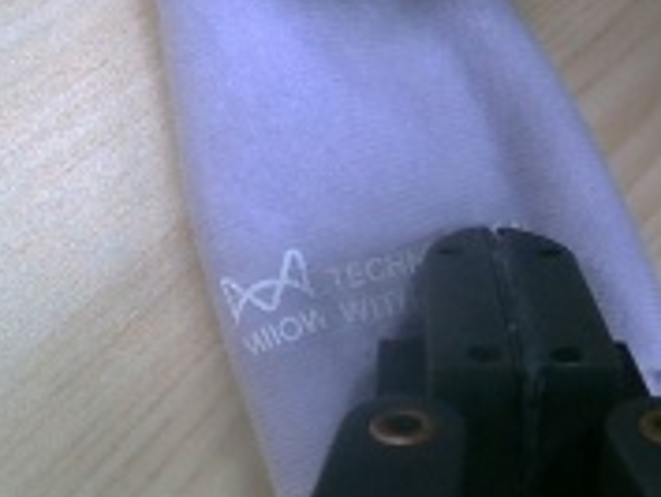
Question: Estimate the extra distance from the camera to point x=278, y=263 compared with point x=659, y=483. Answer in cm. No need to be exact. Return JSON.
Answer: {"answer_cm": 3}

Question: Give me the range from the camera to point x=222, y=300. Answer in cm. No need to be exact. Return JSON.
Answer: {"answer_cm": 9}

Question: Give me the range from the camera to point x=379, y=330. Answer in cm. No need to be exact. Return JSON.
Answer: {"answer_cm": 9}

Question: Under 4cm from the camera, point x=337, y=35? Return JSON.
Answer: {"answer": false}

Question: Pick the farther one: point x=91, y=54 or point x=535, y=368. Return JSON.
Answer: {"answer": "point x=91, y=54"}

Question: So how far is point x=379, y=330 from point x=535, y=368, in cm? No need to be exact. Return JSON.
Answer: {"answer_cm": 2}

